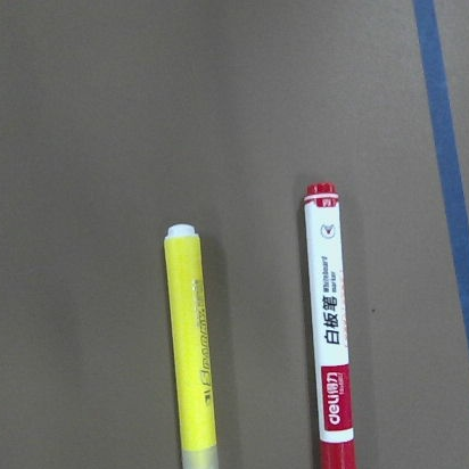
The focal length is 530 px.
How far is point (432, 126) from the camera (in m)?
0.250
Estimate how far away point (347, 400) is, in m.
0.230
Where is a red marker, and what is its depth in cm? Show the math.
Position in the image: (321, 199)
Edges: (314, 350), (346, 348)
Apparent size = sqrt((346 - 314)^2 + (350 - 348)^2) = 32 px
Real size: about 1.4 cm
Distance from the camera = focal length * real size / apparent size = 530 * 1.4 / 32 = 23.2 cm
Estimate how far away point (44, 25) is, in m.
0.248
